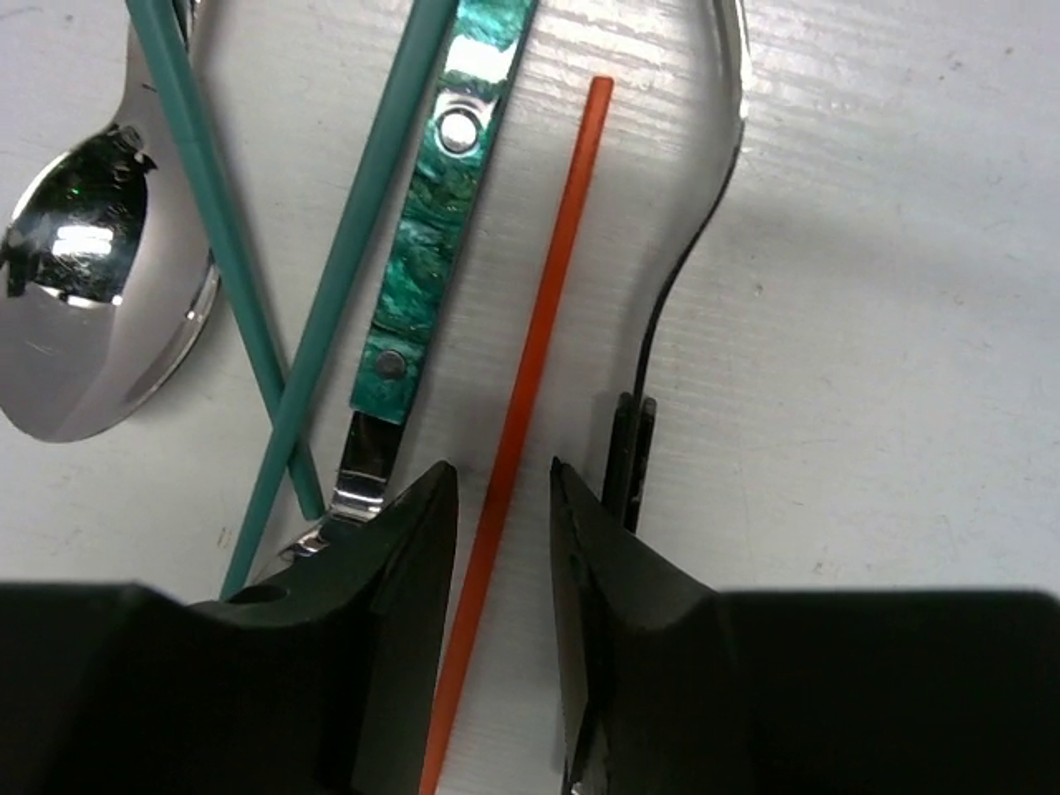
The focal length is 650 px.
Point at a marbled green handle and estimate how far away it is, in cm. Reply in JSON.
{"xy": [491, 28], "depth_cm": 11.2}
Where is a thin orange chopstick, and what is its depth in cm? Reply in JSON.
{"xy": [535, 348], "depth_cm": 13.7}
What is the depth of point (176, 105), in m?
0.114
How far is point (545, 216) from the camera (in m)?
0.129
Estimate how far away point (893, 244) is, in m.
0.127
